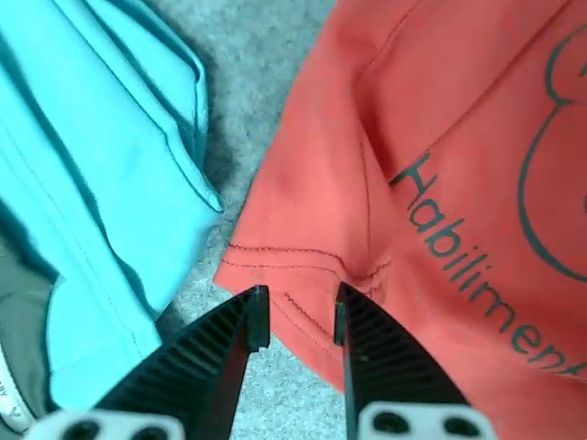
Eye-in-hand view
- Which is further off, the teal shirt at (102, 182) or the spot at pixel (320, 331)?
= spot at pixel (320, 331)
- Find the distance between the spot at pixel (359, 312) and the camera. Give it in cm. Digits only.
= 11.6
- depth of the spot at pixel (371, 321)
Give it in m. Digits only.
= 0.109
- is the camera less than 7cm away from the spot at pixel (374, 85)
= No.
